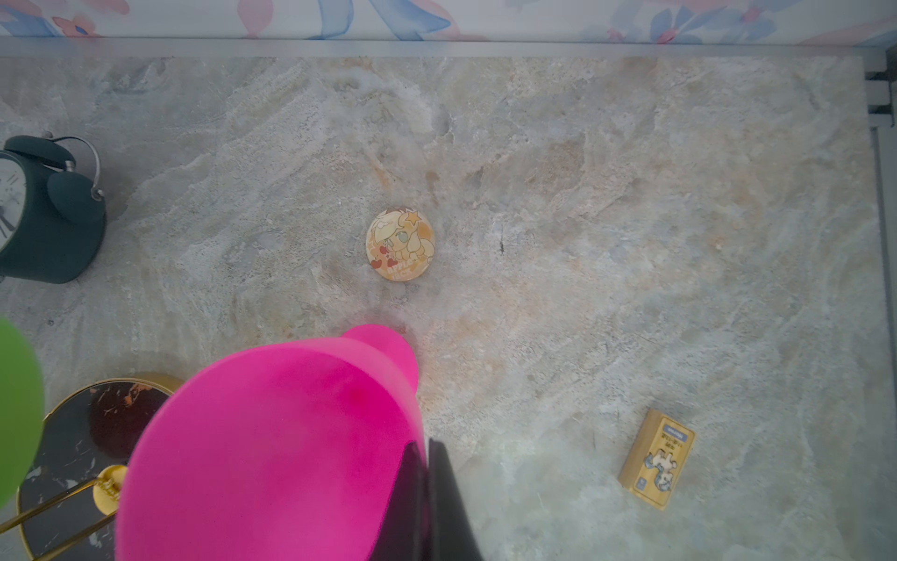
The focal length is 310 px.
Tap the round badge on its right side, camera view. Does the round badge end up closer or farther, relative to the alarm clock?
closer

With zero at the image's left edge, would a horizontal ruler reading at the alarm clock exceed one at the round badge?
no

